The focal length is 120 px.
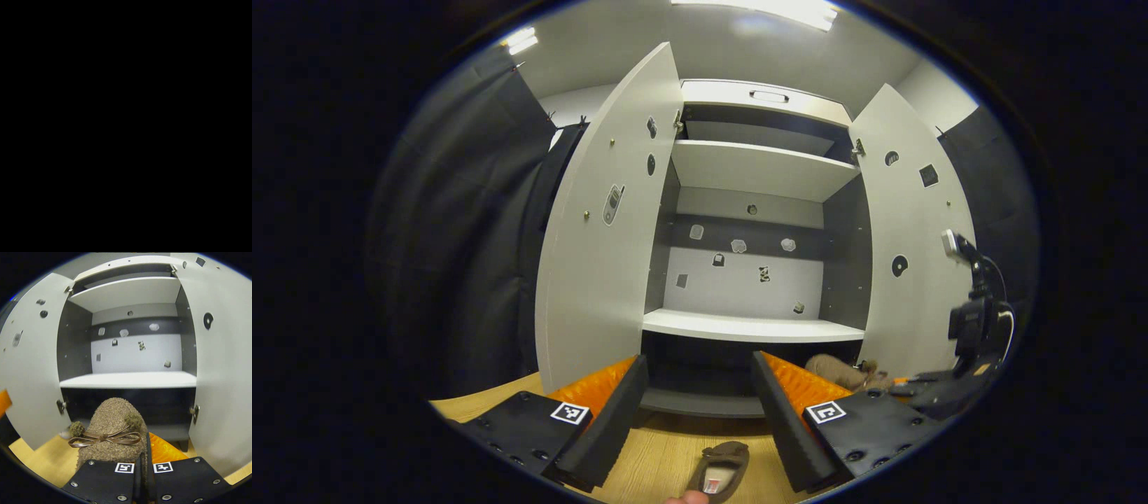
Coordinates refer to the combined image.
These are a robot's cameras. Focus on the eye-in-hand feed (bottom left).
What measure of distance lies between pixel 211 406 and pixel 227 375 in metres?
0.099

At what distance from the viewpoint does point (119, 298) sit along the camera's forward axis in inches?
18.47

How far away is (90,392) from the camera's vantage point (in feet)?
2.110

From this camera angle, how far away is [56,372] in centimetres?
40.0

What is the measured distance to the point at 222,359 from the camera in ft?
0.485

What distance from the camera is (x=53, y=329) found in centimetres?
34.0

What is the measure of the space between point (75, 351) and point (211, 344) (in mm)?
560

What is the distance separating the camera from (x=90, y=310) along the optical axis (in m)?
0.564

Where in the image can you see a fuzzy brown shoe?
[113,427]

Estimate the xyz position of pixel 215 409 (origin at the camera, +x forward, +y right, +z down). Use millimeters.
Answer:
(172, 184, 76)

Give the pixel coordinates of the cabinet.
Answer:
[127, 379]

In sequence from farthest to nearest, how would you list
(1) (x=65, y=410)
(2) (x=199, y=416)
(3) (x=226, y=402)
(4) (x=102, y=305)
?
(4) (x=102, y=305)
(1) (x=65, y=410)
(2) (x=199, y=416)
(3) (x=226, y=402)

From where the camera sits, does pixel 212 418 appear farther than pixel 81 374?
No

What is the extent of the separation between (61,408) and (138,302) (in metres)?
0.739

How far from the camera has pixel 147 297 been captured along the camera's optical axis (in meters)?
0.456

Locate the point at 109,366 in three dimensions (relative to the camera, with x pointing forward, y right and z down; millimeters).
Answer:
(661, -95, -74)

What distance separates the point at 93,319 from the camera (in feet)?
2.017

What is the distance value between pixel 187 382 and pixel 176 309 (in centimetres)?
52.1

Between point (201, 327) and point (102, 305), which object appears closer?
point (201, 327)
